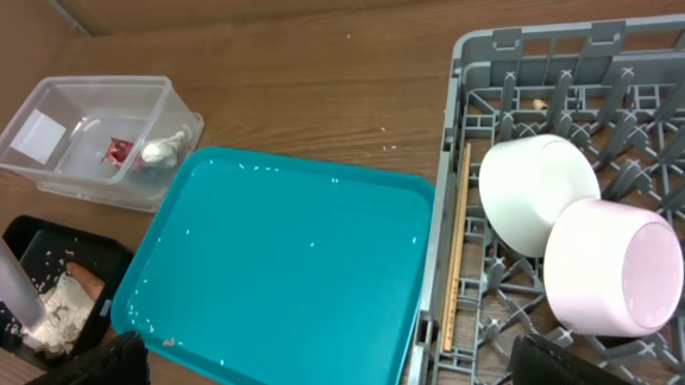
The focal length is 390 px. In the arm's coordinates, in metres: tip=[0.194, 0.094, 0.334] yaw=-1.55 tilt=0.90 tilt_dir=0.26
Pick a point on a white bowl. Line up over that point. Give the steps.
White bowl: pixel (538, 177)
Where the gripper would land: (418, 379)
Error right in the picture ~ 0.116 m
Error up in the picture ~ 0.156 m
Picture right, in the arm's axes = (cos(yaw), sin(yaw)) = (cos(-1.55), sin(-1.55)) = (0.021, -1.000)
Picture up, in the arm's axes = (-sin(yaw), cos(yaw)) = (1.000, 0.021)
Move = error right * picture right + error up * picture up = 0.116 * (0.021, -1.000) + 0.156 * (1.000, 0.021) = (0.158, -0.113) m
Goal = tip + move = (0.194, 0.094) + (0.158, -0.113) = (0.352, -0.019) m
Length of the move = sqrt(0.158**2 + (-0.113)**2) = 0.194 m
Lined up already (within 0.02 m)? 0.194 >= 0.02, so no
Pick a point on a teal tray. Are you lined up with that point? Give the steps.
Teal tray: pixel (268, 295)
Where the gripper would land: (418, 379)
Error right in the picture ~ -0.185 m
Error up in the picture ~ 0.101 m
Picture right, in the arm's axes = (cos(yaw), sin(yaw)) = (cos(-1.55), sin(-1.55)) = (0.021, -1.000)
Picture up, in the arm's axes = (-sin(yaw), cos(yaw)) = (1.000, 0.021)
Move = error right * picture right + error up * picture up = -0.185 * (0.021, -1.000) + 0.101 * (1.000, 0.021) = (0.097, 0.187) m
Goal = tip + move = (0.194, 0.094) + (0.097, 0.187) = (0.291, 0.281) m
Length of the move = sqrt(0.097**2 + 0.187**2) = 0.211 m
Lined up (within 0.02 m)? 0.211 >= 0.02, so no
